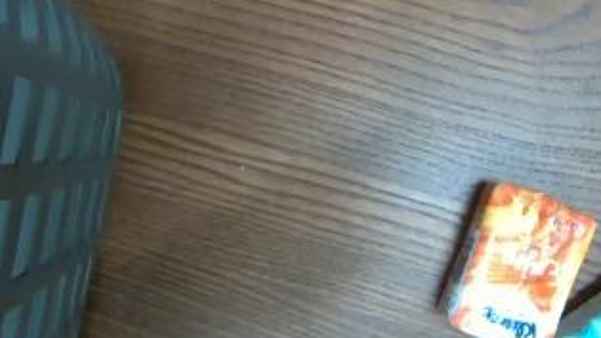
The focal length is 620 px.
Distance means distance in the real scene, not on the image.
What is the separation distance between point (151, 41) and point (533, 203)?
217 mm

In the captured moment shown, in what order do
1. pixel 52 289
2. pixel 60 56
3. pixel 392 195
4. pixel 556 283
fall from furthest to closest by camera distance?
1. pixel 392 195
2. pixel 556 283
3. pixel 52 289
4. pixel 60 56

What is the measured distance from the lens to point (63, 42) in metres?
0.21

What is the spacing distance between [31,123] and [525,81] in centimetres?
24.8

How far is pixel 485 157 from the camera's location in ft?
1.08

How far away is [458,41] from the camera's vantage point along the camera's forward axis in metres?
0.33

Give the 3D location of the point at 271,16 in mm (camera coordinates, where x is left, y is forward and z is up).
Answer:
(15, 334, 83)

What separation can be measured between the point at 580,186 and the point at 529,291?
0.222ft

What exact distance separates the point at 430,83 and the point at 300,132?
0.07 meters

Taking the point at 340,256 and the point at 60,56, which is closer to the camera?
the point at 60,56

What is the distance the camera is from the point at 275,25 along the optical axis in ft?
1.10

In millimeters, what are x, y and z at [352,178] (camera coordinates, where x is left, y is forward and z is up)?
(-28, 334, -5)

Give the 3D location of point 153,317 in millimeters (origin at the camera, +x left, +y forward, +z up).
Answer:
(80, 341, -81)

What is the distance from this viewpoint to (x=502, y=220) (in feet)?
1.00

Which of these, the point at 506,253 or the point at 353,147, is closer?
the point at 506,253

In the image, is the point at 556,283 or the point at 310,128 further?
the point at 310,128

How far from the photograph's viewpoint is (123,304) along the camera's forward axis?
13.43 inches

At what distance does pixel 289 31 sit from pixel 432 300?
0.16 meters

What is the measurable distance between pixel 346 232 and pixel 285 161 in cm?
5.0

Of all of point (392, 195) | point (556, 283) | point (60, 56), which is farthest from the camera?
point (392, 195)

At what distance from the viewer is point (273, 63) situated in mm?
335

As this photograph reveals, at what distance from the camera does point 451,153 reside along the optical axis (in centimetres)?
33.1

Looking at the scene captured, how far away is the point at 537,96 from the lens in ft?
1.08
